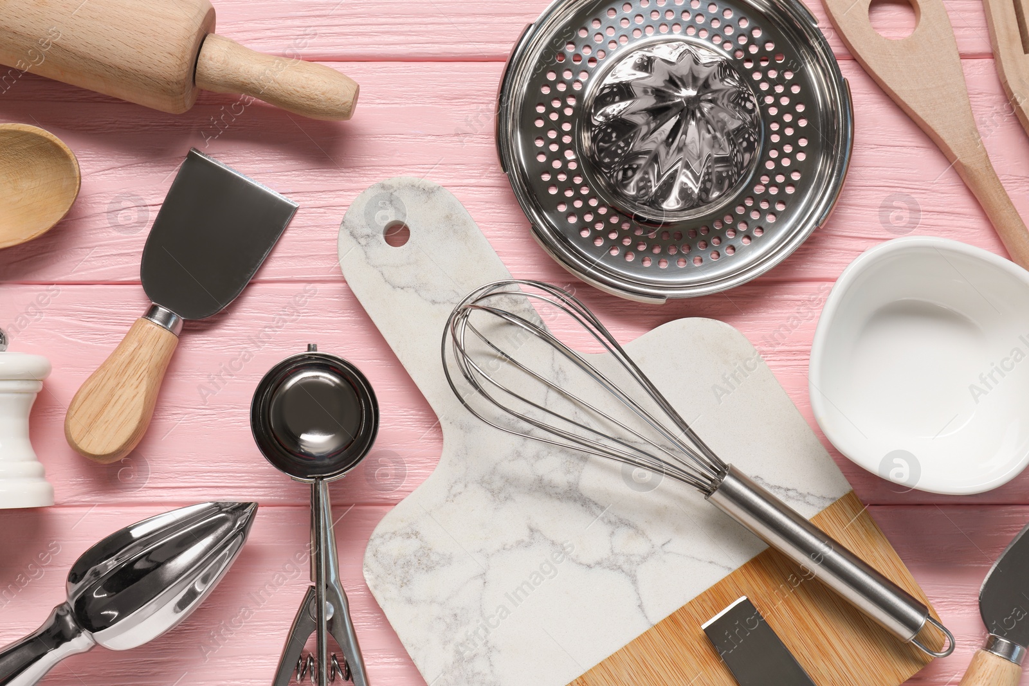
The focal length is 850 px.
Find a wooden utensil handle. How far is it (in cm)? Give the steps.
Position in the image: (275, 79)
Edges: (199, 58), (355, 102)
Apparent size = sqrt((355 - 199)**2 + (102 - 58)**2) = 162 px
Physical size ~ 6.1 cm
Distance from the camera = focal length * physical size / apparent size = 850 * 6.1 / 162 = 32.0 cm
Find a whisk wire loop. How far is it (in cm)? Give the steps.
Position in the image: (596, 442)
Edges: (454, 312), (719, 480)
Apparent size = sqrt((719 - 454)**2 + (480 - 312)**2) = 314 px
Physical size ~ 12.4 cm
Distance from the camera = focal length * physical size / apparent size = 850 * 12.4 / 314 = 33.6 cm
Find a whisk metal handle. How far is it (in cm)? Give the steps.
Position in the image: (824, 557)
Edges: (719, 483), (952, 650)
Apparent size = sqrt((952 - 719)**2 + (650 - 483)**2) = 287 px
Physical size ~ 10.4 cm
Distance from the camera = focal length * physical size / apparent size = 850 * 10.4 / 287 = 30.8 cm
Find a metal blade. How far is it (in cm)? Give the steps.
Position in the image: (210, 238)
Edges: (167, 305), (247, 178)
Apparent size = sqrt((247 - 167)**2 + (305 - 178)**2) = 150 px
Physical size ~ 6.0 cm
Distance from the camera = focal length * physical size / apparent size = 850 * 6.0 / 150 = 34.0 cm
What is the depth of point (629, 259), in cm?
34.0
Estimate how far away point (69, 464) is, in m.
0.340
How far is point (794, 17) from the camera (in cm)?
34.0
